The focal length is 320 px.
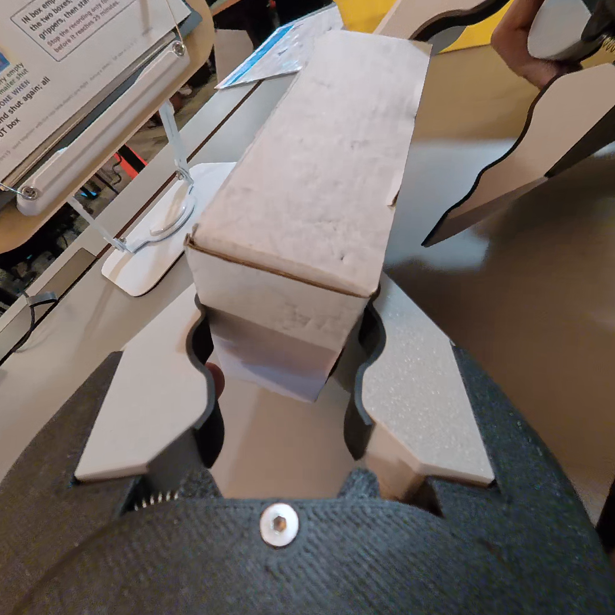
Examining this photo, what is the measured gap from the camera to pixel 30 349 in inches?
16.14

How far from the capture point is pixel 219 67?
2.364m

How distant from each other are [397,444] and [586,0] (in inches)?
7.65

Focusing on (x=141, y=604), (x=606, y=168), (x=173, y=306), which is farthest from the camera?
(x=606, y=168)

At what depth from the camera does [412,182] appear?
0.265 meters

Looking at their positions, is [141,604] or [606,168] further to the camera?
[606,168]

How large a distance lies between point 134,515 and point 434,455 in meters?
0.056

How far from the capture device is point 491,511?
58mm

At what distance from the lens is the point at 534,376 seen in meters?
0.157

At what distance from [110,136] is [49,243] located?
2.218m

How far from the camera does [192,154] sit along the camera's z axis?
553 mm

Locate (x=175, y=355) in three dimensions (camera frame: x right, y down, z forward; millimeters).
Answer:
(-37, 13, 86)

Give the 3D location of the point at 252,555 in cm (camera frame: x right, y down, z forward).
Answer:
(-0.8, 3.6, 4.6)

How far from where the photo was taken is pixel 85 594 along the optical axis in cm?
4.1

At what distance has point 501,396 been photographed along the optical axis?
8.1cm

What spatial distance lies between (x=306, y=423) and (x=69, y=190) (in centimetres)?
28.3

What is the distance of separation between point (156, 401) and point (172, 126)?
1.291 feet

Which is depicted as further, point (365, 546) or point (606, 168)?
point (606, 168)

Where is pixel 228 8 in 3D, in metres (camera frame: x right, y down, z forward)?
(-0.543, -2.031, 2.135)

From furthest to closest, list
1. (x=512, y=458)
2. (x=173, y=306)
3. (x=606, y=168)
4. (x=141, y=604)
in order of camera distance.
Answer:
1. (x=606, y=168)
2. (x=173, y=306)
3. (x=512, y=458)
4. (x=141, y=604)

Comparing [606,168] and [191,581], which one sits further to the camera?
[606,168]

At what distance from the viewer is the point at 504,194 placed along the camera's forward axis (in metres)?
0.166

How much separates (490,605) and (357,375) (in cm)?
4.7
